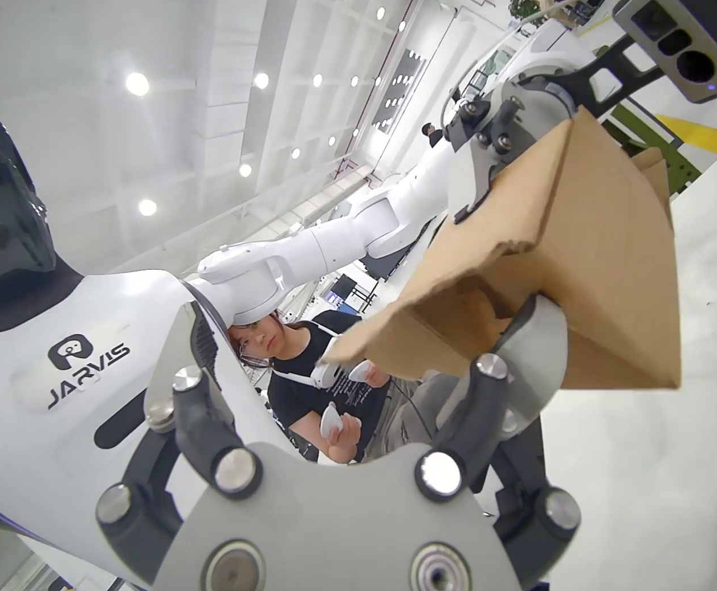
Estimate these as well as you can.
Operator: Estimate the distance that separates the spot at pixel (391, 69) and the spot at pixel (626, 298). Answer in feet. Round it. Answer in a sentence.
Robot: My estimate is 24 feet.
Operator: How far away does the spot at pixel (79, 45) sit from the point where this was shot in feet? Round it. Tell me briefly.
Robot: Maybe 7 feet.
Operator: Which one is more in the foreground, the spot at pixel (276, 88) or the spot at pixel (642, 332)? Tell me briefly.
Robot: The spot at pixel (642, 332), it seems.
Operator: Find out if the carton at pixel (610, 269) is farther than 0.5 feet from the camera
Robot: nope
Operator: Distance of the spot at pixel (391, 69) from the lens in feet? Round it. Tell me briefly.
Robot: About 18 feet from the camera.
